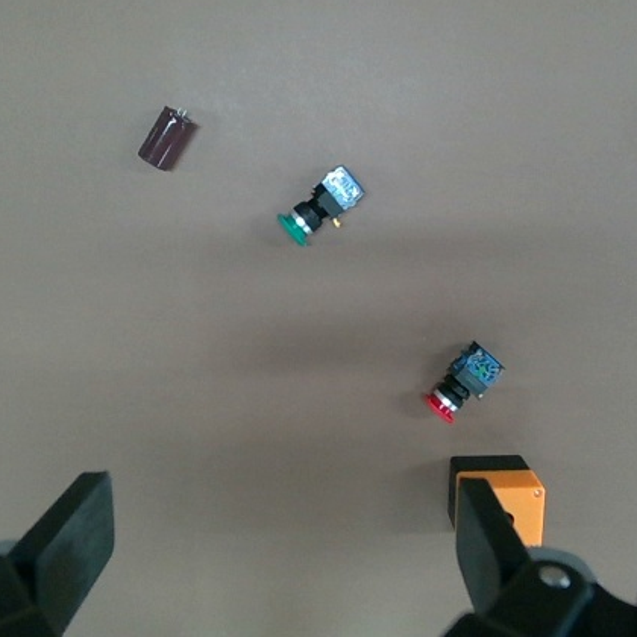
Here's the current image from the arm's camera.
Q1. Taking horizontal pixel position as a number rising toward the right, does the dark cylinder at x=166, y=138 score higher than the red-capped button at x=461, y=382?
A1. no

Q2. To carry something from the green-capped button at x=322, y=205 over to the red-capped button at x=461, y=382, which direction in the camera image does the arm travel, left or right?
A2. right

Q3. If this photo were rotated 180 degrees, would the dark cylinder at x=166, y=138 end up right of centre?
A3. yes

